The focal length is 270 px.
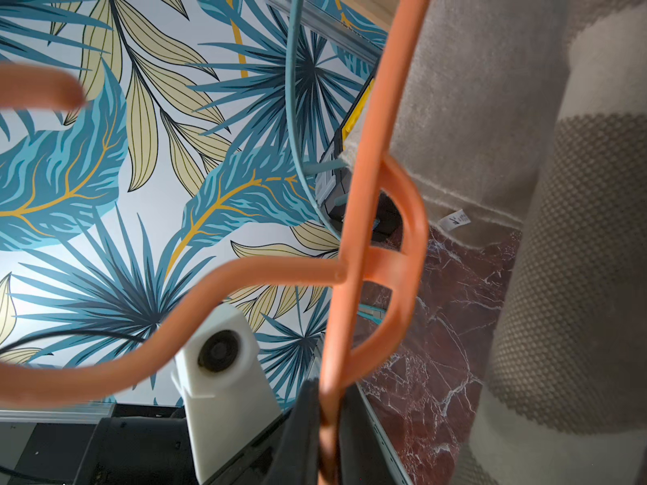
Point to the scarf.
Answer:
(618, 252)

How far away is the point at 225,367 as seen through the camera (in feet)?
0.450

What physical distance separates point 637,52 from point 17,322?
0.962 metres

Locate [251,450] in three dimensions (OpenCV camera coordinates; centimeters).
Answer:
(-3.8, 10.2, 14.5)

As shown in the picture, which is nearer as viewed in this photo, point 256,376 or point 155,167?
point 256,376

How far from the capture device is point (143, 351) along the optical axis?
0.209ft

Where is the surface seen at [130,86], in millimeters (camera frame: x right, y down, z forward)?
(-396, -298, 558)

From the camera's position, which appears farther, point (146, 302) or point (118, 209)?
point (146, 302)

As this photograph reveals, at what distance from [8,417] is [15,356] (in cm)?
13.7

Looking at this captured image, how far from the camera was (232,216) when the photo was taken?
692 millimetres

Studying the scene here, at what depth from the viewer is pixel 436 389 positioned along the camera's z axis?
0.443 meters

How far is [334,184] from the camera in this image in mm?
554

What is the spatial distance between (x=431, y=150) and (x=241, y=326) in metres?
0.173

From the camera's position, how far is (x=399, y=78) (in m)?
0.066

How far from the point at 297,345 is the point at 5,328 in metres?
0.673

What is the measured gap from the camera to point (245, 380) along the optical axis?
14.8cm

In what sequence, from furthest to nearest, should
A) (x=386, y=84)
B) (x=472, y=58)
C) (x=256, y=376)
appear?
(x=472, y=58)
(x=256, y=376)
(x=386, y=84)

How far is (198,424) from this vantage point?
139mm

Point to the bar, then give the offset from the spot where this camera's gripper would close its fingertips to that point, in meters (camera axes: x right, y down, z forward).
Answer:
[359,210], offset (0.008, -0.057, -0.024)
